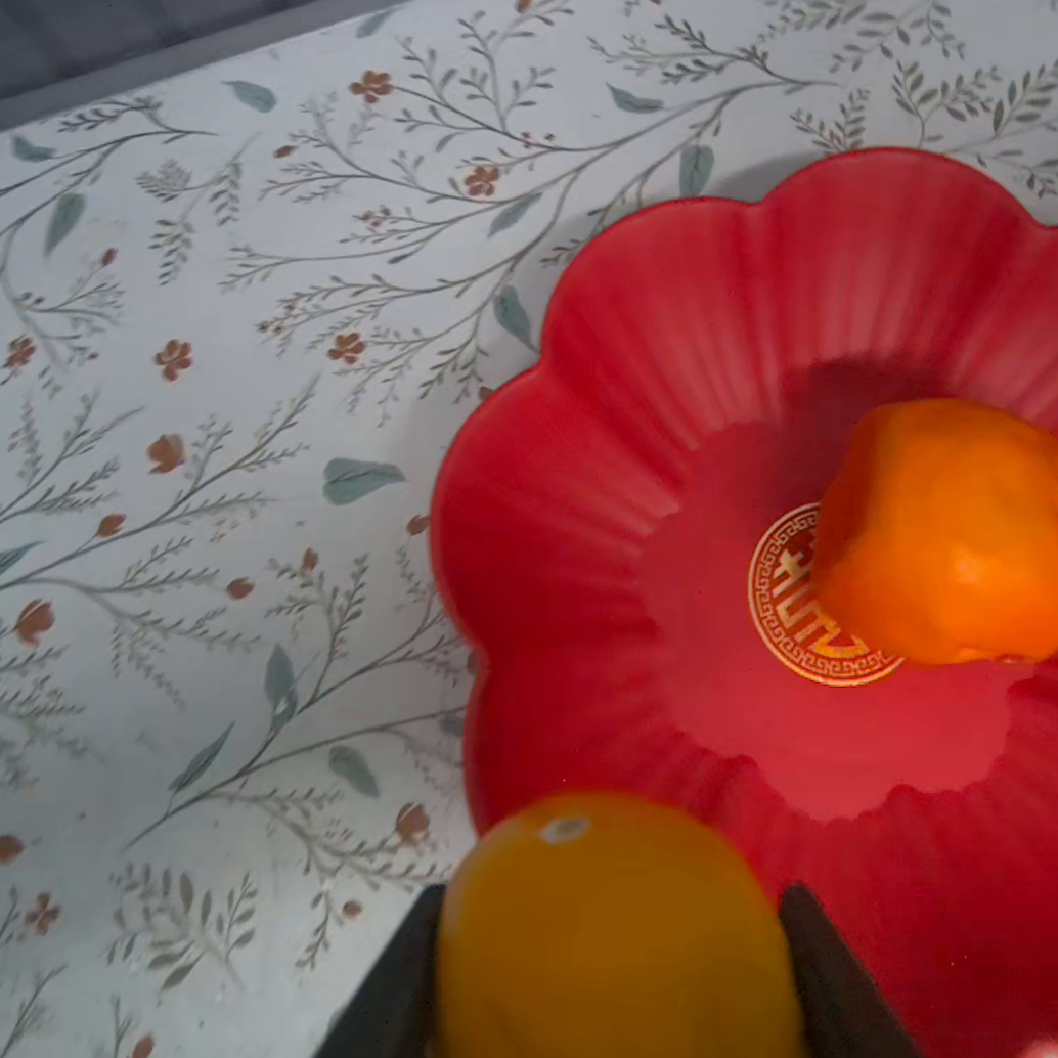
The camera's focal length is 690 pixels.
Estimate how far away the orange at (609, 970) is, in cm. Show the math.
True span ~ 3.9 cm
Opposite edges: (436, 970), (791, 970)
Apparent span = 791 - 436 = 355 px
Distance = focal length * true span / apparent span = 690 * 3.9 / 355 = 7.6 cm
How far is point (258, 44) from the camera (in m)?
0.331
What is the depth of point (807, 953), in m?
0.082
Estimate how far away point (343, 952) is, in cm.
22.0
